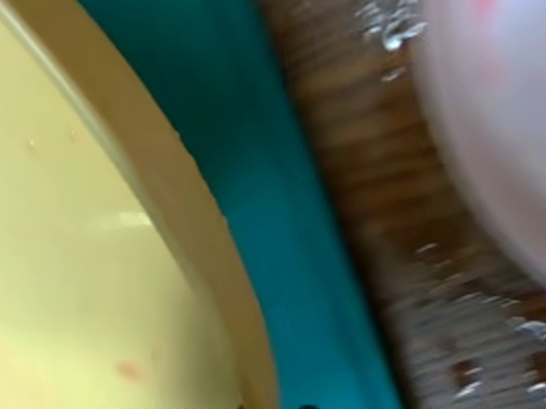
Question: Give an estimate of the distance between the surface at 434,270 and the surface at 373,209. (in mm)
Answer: About 26mm.

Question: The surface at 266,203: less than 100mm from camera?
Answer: Nope.

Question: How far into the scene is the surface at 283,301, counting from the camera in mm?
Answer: About 213mm.

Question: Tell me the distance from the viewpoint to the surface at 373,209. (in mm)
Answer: About 202mm.

